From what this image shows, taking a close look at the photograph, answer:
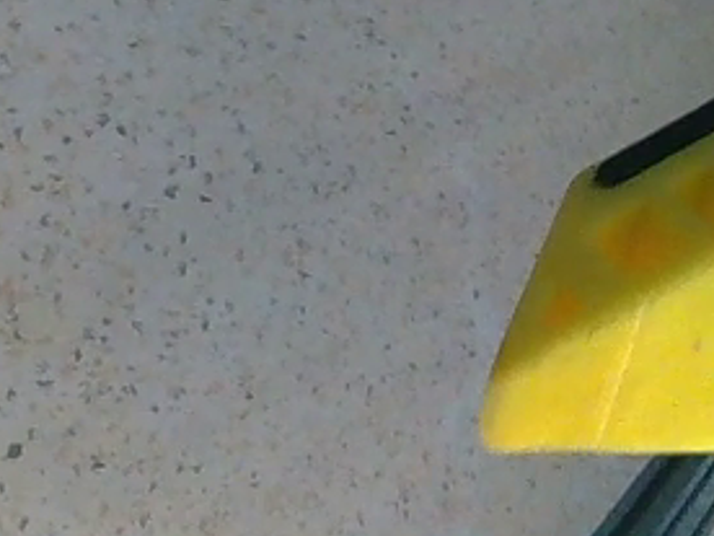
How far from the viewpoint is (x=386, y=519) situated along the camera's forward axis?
33.0 cm

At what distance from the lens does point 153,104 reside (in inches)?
8.98

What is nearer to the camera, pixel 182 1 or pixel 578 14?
pixel 182 1

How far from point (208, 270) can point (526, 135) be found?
0.184 metres

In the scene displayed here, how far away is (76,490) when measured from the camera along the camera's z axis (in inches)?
8.46

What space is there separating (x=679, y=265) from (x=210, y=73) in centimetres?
14.0

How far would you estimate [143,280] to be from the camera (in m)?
0.228

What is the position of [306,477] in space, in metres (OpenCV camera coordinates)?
(-0.015, 0.061, 0.289)

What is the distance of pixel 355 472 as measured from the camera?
31.1 centimetres

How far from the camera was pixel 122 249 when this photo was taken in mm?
222

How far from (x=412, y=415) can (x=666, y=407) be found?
194 mm

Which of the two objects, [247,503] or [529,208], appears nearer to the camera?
[247,503]

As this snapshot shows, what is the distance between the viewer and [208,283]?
248 mm

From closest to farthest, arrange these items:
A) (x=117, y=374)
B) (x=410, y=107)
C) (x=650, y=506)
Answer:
(x=117, y=374) < (x=410, y=107) < (x=650, y=506)

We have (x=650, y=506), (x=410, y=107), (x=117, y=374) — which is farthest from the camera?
(x=650, y=506)

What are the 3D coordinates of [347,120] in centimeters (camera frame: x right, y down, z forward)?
(-0.3, -4.2, 29.4)

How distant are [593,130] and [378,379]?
183 millimetres

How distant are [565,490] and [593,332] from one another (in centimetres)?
34.5

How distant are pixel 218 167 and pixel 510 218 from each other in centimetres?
16.6

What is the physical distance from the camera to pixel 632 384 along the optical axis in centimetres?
14.1

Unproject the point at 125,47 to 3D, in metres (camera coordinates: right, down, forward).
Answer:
(-0.051, -0.048, 0.219)

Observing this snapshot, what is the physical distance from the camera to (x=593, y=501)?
48.9cm

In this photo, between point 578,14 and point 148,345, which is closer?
point 148,345
